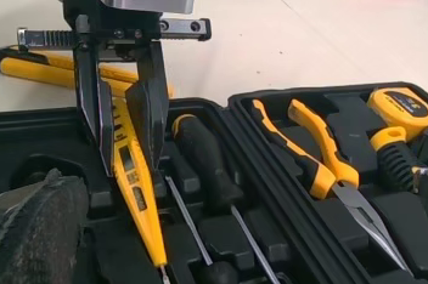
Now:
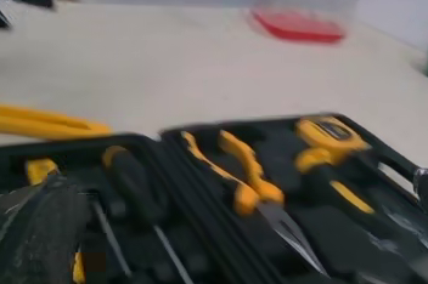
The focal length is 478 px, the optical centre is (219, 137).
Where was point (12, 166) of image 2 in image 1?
[79, 131]
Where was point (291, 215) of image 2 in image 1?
[370, 201]
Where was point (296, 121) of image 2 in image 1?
[369, 93]
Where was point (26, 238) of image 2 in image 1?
on the gripper
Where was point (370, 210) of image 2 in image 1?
out of view
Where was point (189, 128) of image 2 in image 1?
[259, 95]
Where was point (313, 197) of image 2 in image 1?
[391, 181]
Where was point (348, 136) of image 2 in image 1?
[423, 111]
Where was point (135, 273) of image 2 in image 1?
[215, 260]
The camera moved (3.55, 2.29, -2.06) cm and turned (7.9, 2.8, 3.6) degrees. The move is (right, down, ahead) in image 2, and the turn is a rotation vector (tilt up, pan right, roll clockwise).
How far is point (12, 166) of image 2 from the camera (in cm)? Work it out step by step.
Same point in image 1: (79, 131)
Lens distortion: small
With the camera's turn undone = (79, 131) rotated by (-7.9, -2.8, -3.6) degrees = (54, 207)
Parallax in x = 54 - 12 = 42 px
Pixels from centre = 54 - 219 = -165 px
Depth = (focal length * move right - pixels from centre * move ahead) / parallax = (478 * 3.55 - (-165) * (-2.06)) / 42 = (1696.9 - 339.9) / 42 = 1357 / 42 = 32.3 cm
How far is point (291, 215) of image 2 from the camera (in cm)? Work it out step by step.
Same point in image 1: (370, 201)
Lens distortion: small
With the camera's turn undone = (370, 201) rotated by (-7.9, -2.8, -3.6) degrees = (354, 259)
Parallax in x = 354 - 291 = 63 px
Pixels from centre = 354 - 219 = 135 px
Depth = (focal length * move right - pixels from centre * move ahead) / parallax = (478 * 3.55 - 135 * (-2.06)) / 63 = (1696.9 - (-278.1)) / 63 = 1975 / 63 = 31.3 cm
